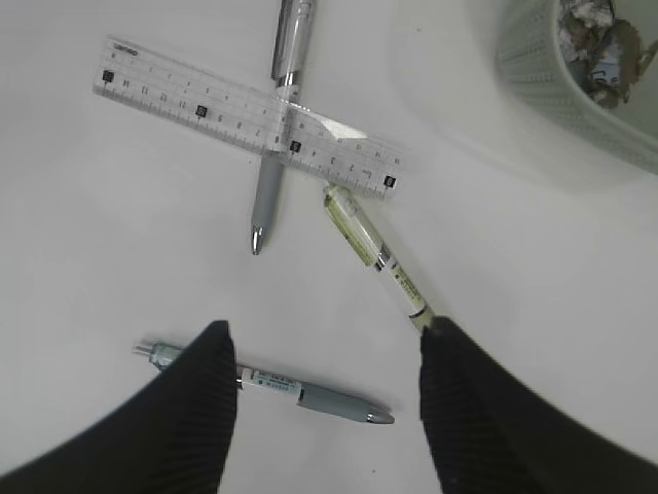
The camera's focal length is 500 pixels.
Which ways, and how much each, should the gripper shift so its fingertips land on the silver pen at (295, 15)?
=> left by 1.1 cm / up by 6.5 cm / forward by 16.3 cm
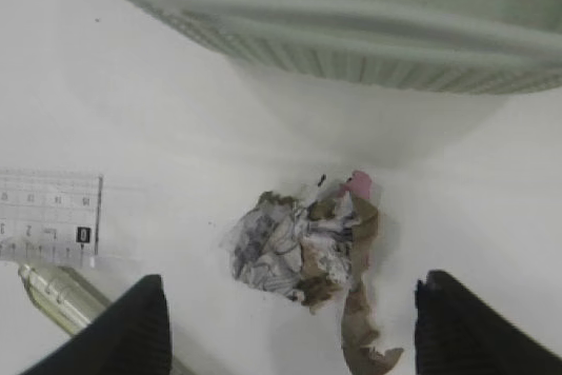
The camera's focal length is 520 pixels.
Which ways, and how much each, should the gripper shift so its fingertips land on the beige pen at (59, 293)?
=> left by 7.6 cm / down by 3.3 cm / forward by 4.5 cm
